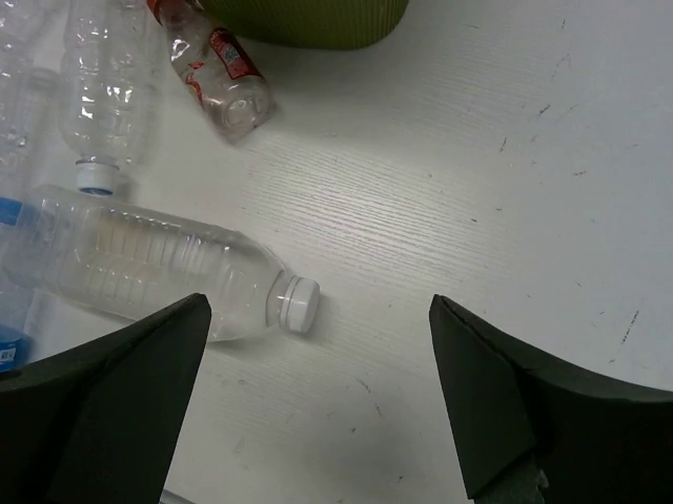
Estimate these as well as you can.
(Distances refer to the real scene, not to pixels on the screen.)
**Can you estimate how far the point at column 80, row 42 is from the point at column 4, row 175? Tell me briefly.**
0.150 m or so.

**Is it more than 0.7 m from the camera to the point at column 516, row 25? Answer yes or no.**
no

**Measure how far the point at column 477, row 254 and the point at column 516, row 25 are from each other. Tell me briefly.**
Roughly 0.202 m in a straight line.

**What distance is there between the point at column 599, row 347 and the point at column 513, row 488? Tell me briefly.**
Around 0.284 m, point to point.

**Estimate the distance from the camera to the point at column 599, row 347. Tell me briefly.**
The point at column 599, row 347 sits about 0.313 m away.

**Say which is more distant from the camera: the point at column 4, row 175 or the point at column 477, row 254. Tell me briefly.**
The point at column 4, row 175 is farther.

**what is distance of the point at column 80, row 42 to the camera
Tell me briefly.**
Close to 0.401 m.

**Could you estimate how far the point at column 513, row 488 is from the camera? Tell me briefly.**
Its depth is about 0.084 m.

